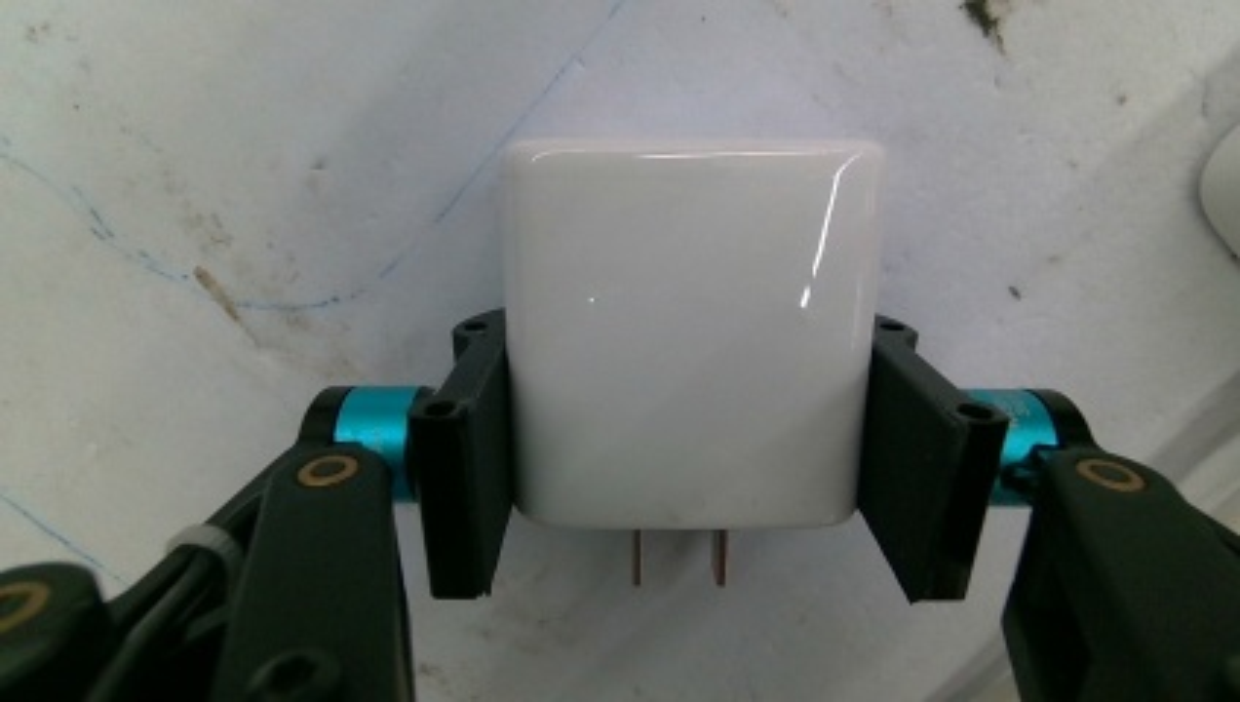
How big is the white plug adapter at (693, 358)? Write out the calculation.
Real size ≈ 4.7 cm
Endpoints: (693, 144), (693, 527)
Size in pixels = 527 − 144 = 383 px
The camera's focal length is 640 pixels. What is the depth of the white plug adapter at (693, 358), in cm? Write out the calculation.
Depth = focal length × real size ÷ size in pixels = 640 × 4.7 ÷ 383 = 7.9 cm
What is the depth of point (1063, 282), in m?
0.102
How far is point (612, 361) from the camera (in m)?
0.076
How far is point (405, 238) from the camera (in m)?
0.101
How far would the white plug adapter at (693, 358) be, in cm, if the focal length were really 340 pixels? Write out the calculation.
Depth = focal length × real size ÷ size in pixels = 340 × 4.7 ÷ 383 = 4.2 cm
